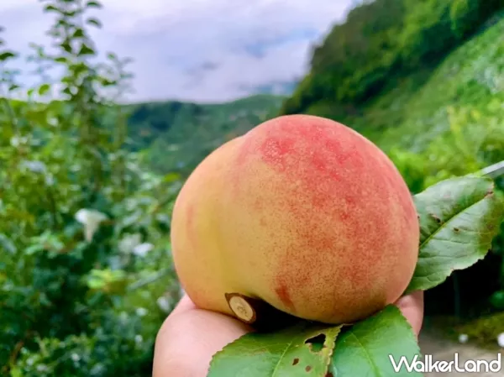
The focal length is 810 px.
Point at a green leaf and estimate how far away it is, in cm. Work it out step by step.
Pixel: (454, 227)
Edge pixels: (417, 290), (482, 178)
Size in the image = √((482 - 417)² + (290 - 178)²) = 129 px
True size ≈ 5.1 cm
Depth = focal length × true size / size in the image = 810 × 5.1 / 129 = 32.0 cm
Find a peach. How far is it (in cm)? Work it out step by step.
Pixel: (296, 224)
Edge pixels: (171, 226), (418, 224)
Size in the image = √((418 - 171)² + (226 - 224)²) = 247 px
True size ≈ 8.7 cm
Depth = focal length × true size / size in the image = 810 × 8.7 / 247 = 28.5 cm
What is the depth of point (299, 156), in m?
0.286
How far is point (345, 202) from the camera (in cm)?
27.8
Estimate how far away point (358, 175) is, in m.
0.284
